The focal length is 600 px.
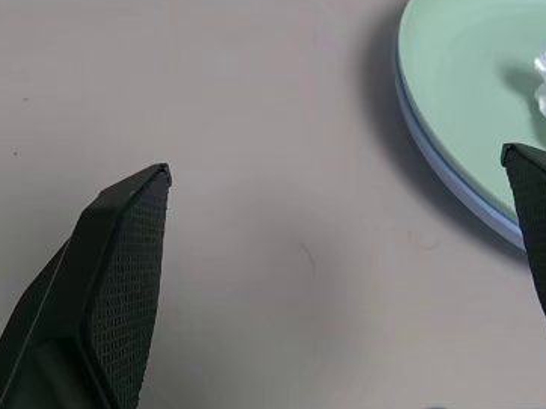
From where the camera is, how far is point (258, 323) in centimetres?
21.2

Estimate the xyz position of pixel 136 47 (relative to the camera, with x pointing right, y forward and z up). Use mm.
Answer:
(-65, 280, 75)

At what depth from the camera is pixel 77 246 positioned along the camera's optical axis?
9.7 cm

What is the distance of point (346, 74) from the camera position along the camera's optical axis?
28.6cm

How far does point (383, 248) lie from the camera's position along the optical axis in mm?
234

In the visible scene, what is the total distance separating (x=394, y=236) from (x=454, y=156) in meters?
0.041

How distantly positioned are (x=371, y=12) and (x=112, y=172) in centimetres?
16.9

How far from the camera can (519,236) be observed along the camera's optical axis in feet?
0.711

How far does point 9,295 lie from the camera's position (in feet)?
0.683

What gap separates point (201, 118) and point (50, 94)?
0.067m

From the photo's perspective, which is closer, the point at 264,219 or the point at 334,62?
the point at 264,219

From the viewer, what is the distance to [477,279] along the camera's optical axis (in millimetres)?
231

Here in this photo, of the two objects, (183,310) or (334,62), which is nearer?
(183,310)

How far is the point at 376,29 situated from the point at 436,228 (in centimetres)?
12.3

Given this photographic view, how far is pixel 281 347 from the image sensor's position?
208 mm

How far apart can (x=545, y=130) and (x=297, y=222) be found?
12.4 centimetres

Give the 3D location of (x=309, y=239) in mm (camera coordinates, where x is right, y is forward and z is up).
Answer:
(15, 233, -13)

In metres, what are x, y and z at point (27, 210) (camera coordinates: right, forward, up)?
(-0.092, 0.226, -0.002)

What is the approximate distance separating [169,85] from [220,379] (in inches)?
5.29

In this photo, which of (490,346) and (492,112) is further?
(492,112)

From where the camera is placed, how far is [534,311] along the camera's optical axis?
226 millimetres
